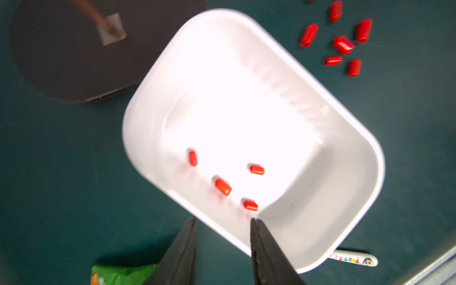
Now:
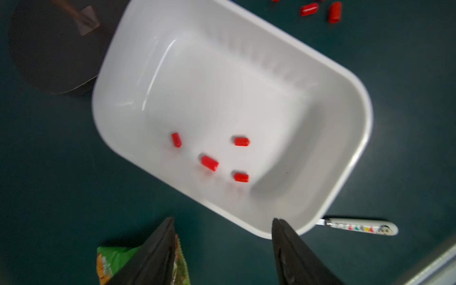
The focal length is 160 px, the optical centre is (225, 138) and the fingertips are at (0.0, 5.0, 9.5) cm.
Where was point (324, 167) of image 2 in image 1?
[330, 206]
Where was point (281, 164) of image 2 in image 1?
[288, 196]
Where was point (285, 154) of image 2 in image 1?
[294, 187]
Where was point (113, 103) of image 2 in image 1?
[141, 118]
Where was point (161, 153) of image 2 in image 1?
[176, 170]
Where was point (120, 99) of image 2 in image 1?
[147, 115]
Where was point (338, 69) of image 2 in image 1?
[357, 127]
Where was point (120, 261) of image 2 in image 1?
[121, 284]
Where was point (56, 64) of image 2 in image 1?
[69, 71]
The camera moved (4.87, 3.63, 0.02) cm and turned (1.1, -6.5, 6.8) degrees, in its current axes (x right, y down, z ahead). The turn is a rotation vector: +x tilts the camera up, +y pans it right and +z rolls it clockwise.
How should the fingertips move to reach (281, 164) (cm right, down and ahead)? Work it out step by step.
Same point in image 1: (288, 196)
Lens distortion: small
Without the rotation = (288, 196) rotated by (-1.1, 6.5, -6.8) degrees = (318, 193)
Parallax in x = 318 - 281 = 37 px
Pixels from centre = 318 - 225 = 93 px
Depth = (focal length * move right - pixels from centre * move ahead) / parallax = (160 * 4.87 - 93 * 0.02) / 37 = (779.2 - 1.86) / 37 = 777.34 / 37 = 21.0 cm
Right of the camera ~ 7.3 cm
Down from the camera ~ 3.2 cm
From the fingertips = (right, down, depth) - fingertips = (7.3, 3.2, 21.0) - (0.0, 5.0, 9.5) = (7.3, -1.8, 11.5) cm
If I closed now, would that point be between the fingertips? no
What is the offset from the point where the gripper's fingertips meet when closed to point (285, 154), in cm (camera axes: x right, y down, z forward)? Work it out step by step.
Same point in image 1: (294, 187)
Lens distortion: small
Without the rotation = (294, 187) rotated by (-1.1, 6.5, -6.8) degrees = (323, 183)
Parallax in x = 323 - 285 = 38 px
Pixels from centre = 323 - 225 = 98 px
Depth = (focal length * move right - pixels from centre * move ahead) / parallax = (160 * 4.87 - 98 * 0.02) / 38 = (779.2 - 1.96) / 38 = 777.24 / 38 = 20.5 cm
Right of the camera = (x - centre x) * depth / focal length = (285 - 225) * 20.5 / 160 = 7.7 cm
Down from the camera = (y - centre y) * depth / focal length = (154 - 138) * 20.5 / 160 = 2.0 cm
From the fingertips = (right, down, depth) - fingertips = (7.7, 2.0, 20.5) - (0.0, 5.0, 9.5) = (7.7, -3.0, 11.0) cm
If I closed now, would that point be between the fingertips? no
